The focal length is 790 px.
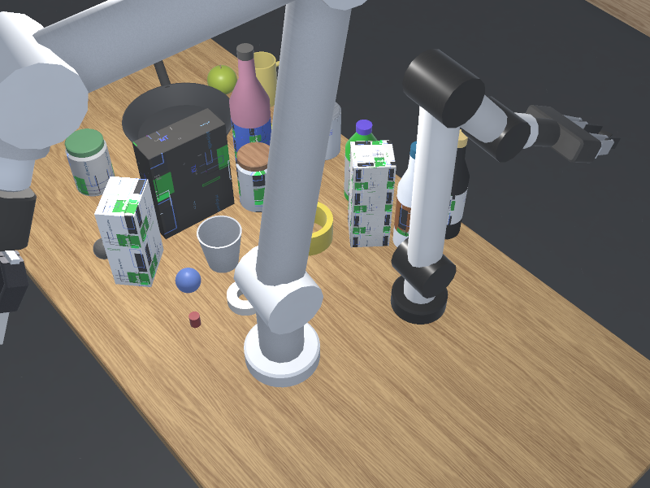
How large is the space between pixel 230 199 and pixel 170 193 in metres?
0.149

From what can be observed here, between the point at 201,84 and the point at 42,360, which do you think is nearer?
the point at 201,84

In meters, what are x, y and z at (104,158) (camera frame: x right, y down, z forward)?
(-0.425, -0.165, 1.529)

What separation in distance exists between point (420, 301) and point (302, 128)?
498mm

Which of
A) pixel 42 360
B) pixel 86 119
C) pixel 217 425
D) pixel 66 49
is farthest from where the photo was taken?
pixel 42 360

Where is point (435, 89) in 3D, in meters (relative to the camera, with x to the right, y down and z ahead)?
(0.141, -0.198, 1.015)

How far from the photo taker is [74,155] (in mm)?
1501

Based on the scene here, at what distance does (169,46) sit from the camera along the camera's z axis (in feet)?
2.609

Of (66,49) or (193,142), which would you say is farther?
(193,142)

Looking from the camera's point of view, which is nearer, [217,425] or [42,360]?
[217,425]

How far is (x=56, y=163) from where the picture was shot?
5.398 feet

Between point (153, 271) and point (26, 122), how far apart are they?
2.262 feet

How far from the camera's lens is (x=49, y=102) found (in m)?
0.758

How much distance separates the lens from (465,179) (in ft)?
4.608

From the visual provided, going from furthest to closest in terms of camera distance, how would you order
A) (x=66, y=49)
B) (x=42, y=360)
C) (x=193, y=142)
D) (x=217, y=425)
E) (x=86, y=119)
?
(x=42, y=360)
(x=86, y=119)
(x=193, y=142)
(x=217, y=425)
(x=66, y=49)

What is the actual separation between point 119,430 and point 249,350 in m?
1.124

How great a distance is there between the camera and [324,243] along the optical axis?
4.823 ft

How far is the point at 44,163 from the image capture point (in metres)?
1.647

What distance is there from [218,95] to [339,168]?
331 mm

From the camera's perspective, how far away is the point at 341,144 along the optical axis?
1.688 meters

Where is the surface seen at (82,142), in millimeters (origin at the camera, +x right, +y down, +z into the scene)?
(-462, -193, 1511)

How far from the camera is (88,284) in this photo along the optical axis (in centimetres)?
142.9

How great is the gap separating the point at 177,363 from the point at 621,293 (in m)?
1.762
